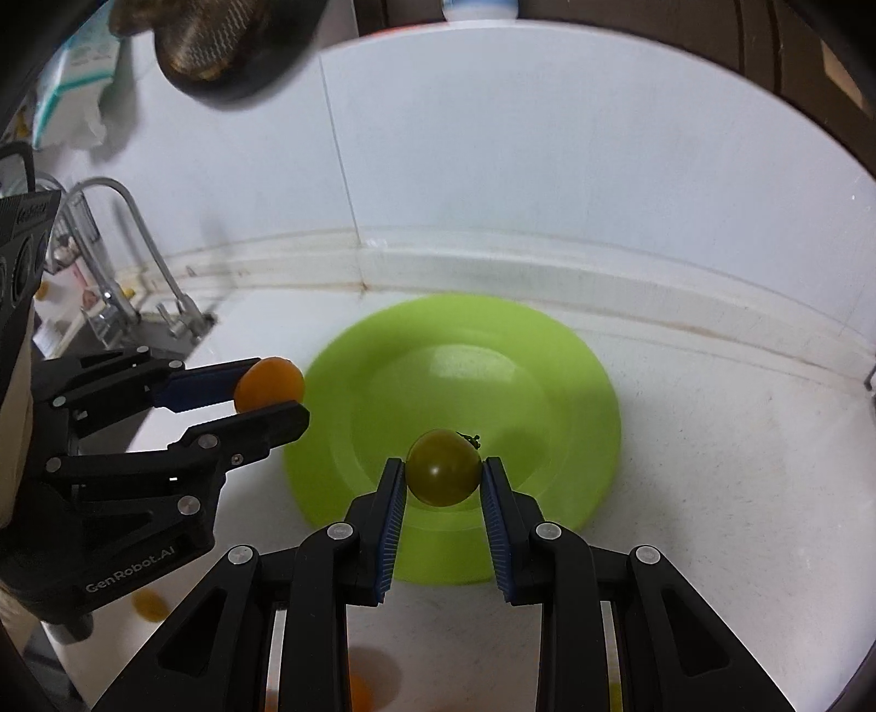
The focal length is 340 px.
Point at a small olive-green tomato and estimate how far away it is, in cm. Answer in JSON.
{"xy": [442, 468], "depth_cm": 11.0}
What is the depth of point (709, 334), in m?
0.251
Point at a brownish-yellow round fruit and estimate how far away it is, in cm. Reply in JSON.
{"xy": [275, 379], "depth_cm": 13.4}
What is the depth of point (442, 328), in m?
0.266
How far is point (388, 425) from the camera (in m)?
0.222
